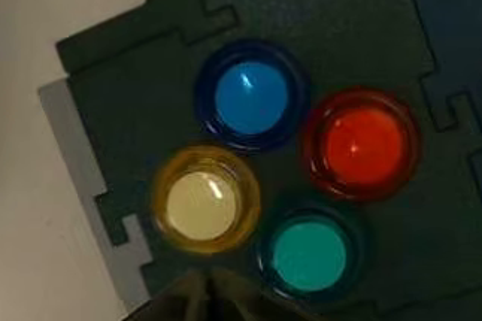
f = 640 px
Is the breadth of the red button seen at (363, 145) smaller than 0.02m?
No
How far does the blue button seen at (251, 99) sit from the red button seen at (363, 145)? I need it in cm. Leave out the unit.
3.4
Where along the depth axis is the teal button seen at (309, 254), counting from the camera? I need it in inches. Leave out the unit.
7.2
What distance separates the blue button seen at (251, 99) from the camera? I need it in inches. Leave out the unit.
7.1
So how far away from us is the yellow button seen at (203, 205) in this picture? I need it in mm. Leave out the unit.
190
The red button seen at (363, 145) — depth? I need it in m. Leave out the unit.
0.176
